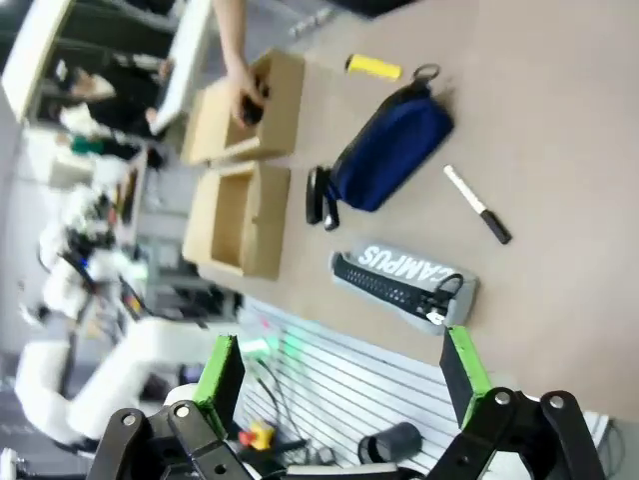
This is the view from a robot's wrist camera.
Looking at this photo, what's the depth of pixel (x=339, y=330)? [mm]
approximately 614 mm
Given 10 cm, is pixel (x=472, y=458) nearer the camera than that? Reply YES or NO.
YES
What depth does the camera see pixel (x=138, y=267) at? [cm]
approximately 234.3 cm
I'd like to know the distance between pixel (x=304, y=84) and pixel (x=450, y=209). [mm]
approximately 489 mm
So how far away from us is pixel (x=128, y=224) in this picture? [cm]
approximately 228.1 cm
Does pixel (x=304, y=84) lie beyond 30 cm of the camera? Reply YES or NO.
YES
